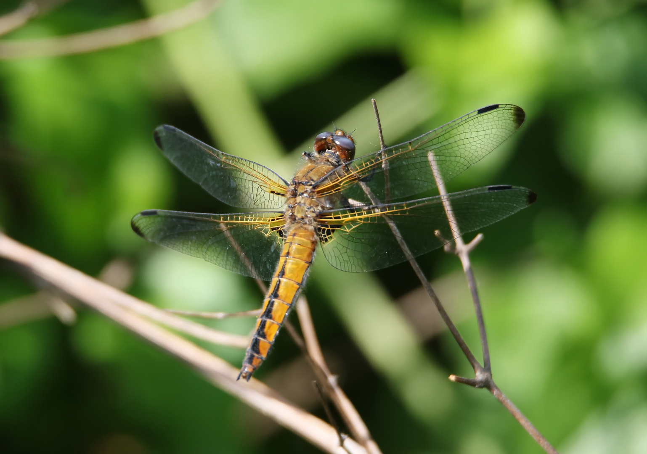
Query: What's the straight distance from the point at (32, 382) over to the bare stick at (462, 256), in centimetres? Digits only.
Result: 10.4
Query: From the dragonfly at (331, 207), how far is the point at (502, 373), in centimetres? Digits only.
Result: 5.2
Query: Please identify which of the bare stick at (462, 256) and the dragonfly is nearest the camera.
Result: bare stick
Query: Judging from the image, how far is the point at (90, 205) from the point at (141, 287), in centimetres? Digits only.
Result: 2.1
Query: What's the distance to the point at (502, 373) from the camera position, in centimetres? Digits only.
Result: 17.9
